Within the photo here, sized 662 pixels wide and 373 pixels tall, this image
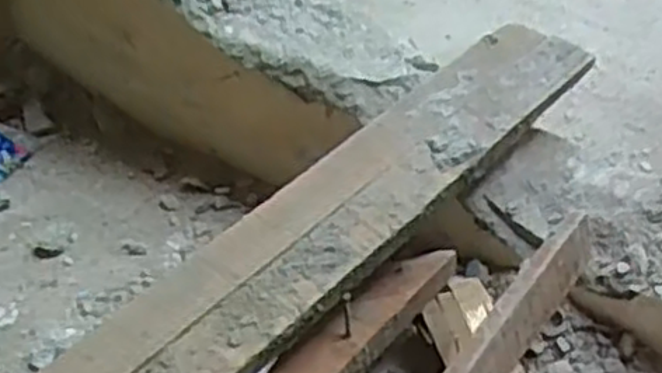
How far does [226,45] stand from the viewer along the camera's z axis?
0.98 meters

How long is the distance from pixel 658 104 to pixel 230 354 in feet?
2.31

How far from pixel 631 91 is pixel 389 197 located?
51.3 cm

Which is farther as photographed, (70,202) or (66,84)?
(66,84)

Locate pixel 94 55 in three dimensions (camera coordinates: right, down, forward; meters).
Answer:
(-0.279, -0.155, 1.111)

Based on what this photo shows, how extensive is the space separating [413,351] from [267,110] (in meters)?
0.29

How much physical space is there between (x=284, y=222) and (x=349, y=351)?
0.398 feet

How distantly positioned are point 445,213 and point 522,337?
17.3 cm

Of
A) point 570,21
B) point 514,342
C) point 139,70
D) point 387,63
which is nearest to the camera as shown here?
point 514,342

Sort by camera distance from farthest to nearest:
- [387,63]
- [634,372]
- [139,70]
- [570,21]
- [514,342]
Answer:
[570,21]
[139,70]
[387,63]
[634,372]
[514,342]

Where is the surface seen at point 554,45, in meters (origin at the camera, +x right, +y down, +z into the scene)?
(0.228, -0.144, 0.963)

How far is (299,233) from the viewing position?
2.591ft

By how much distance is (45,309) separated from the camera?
0.92 metres

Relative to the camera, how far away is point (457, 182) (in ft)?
2.79

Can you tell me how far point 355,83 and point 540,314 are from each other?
0.29 meters

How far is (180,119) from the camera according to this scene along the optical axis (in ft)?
3.56

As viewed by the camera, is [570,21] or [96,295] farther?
[570,21]

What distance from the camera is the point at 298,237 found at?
78.8 cm

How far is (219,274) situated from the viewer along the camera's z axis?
0.76 meters

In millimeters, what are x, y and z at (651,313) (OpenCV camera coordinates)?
(289, 114, 850)

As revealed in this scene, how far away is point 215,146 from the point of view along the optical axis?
107.0cm

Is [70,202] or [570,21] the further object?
[570,21]

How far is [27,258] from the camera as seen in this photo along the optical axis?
970 mm
